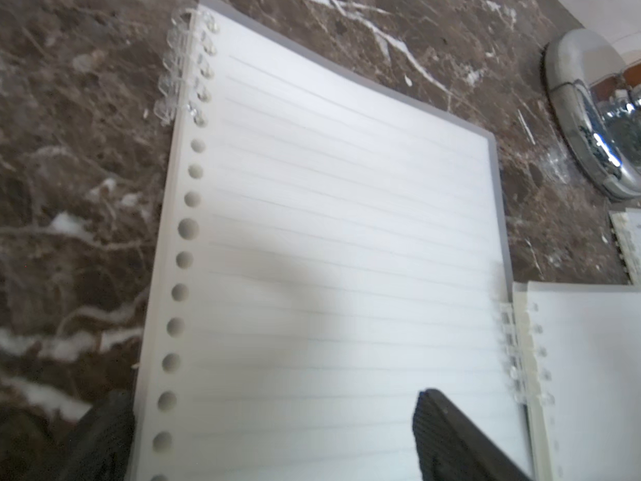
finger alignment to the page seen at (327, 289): Right 2.2 centimeters; up 0.2 centimeters
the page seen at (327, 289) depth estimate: 13.5 centimeters
